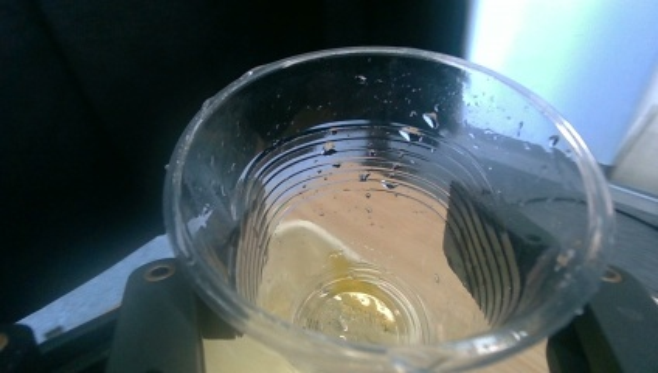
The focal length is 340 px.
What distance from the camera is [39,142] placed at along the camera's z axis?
79.4 centimetres

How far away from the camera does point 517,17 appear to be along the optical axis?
1471mm

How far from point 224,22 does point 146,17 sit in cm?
22.5

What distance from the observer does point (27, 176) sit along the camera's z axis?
79.6 centimetres

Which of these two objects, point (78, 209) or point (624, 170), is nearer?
point (78, 209)

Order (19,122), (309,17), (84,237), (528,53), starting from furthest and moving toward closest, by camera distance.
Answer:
(528,53)
(309,17)
(84,237)
(19,122)

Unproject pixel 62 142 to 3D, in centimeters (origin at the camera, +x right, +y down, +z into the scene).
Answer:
(-65.7, -10.9, 82.8)

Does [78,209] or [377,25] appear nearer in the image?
[78,209]

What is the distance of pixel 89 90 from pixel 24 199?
11.96 inches

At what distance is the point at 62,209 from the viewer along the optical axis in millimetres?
871

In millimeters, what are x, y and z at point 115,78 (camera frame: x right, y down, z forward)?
(-546, -276, 859)

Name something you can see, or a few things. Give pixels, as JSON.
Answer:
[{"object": "clear ribbed plastic cup", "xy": [388, 216]}]

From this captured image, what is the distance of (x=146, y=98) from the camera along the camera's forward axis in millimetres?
929

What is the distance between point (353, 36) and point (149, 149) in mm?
919

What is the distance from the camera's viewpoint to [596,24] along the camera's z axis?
132.9cm

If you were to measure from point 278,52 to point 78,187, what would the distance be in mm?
740

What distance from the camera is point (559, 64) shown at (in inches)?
57.82

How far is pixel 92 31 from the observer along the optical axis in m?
0.788
